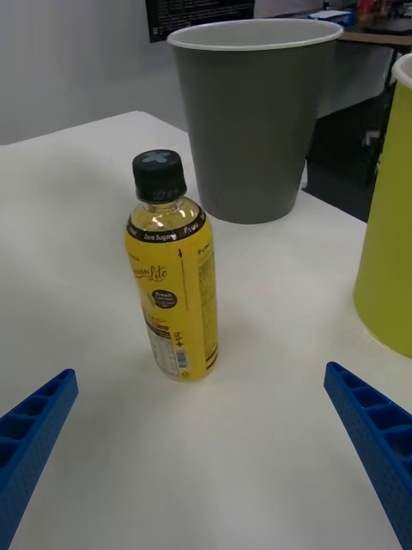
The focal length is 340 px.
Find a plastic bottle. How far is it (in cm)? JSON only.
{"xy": [169, 247], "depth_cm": 21.5}
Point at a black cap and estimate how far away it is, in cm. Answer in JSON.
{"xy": [158, 176], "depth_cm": 19.6}
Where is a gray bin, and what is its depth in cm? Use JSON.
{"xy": [251, 107], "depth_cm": 37.9}
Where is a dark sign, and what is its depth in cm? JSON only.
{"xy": [162, 18], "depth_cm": 132.0}
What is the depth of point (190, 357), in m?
0.293
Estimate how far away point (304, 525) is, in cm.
23.4
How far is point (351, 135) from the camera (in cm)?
259.0
